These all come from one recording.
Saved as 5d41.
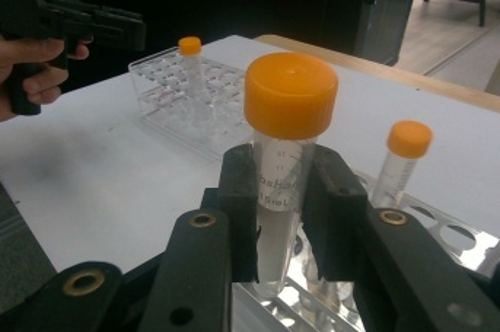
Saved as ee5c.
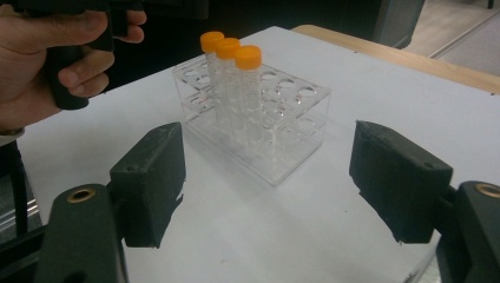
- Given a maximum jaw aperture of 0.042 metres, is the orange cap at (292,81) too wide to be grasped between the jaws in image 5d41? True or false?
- false
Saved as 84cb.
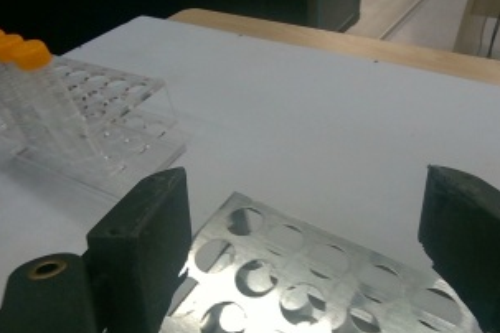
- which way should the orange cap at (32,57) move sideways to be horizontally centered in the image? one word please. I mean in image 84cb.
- right
